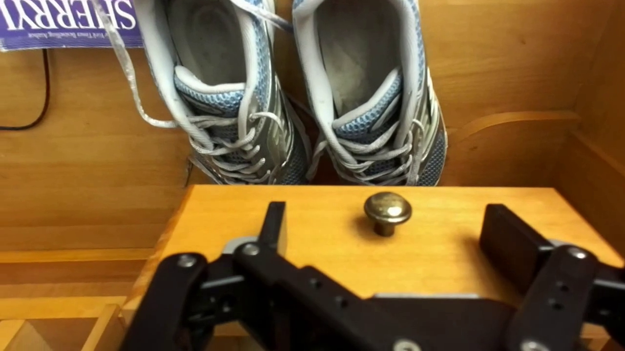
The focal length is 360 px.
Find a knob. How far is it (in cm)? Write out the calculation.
Location: (388, 208)
Edges: (371, 195), (399, 224)
Size in pixels = √((399 − 371)² + (224 − 195)²) = 40 px
Real size ≈ 1.9 cm
Distance = focal length × real size ÷ size in pixels = 360 × 1.9 ÷ 40 = 17.1 cm
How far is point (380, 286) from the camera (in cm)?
14.2
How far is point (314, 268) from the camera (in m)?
0.098
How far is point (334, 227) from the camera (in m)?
0.170
